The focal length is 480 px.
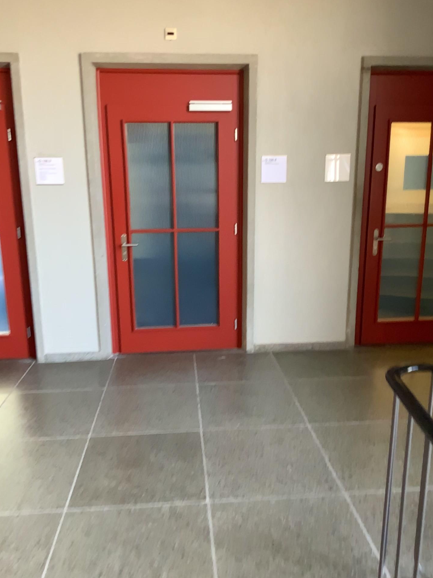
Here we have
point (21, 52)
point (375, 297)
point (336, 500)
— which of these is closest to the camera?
point (336, 500)

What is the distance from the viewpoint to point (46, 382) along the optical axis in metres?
3.75

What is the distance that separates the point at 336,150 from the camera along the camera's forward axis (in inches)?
158

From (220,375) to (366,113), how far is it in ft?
8.15

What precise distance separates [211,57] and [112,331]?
7.91ft

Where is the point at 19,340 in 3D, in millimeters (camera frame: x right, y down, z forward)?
(-1723, 454, 4210)

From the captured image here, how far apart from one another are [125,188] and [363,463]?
2.73m

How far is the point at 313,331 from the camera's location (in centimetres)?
440

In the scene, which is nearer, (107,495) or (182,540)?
(182,540)

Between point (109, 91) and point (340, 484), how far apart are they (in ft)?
10.7

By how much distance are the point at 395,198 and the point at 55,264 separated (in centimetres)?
302

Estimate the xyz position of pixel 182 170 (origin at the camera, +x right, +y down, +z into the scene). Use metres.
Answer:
(-0.29, -0.99, 4.03)

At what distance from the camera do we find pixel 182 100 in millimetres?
3889

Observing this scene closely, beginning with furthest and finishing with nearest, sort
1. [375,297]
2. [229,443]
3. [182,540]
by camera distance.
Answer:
[375,297]
[229,443]
[182,540]

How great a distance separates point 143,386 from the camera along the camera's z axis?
367 centimetres

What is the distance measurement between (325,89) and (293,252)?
136 cm

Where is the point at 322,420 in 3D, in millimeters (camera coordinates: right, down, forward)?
(690, 851, 3138)

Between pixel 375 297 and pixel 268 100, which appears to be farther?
pixel 375 297

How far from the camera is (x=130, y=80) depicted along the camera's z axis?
3822 millimetres

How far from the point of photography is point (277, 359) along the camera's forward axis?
4.21 meters

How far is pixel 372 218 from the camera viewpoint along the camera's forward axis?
425 cm

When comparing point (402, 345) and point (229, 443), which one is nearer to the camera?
point (229, 443)

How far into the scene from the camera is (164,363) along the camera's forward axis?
13.5 ft
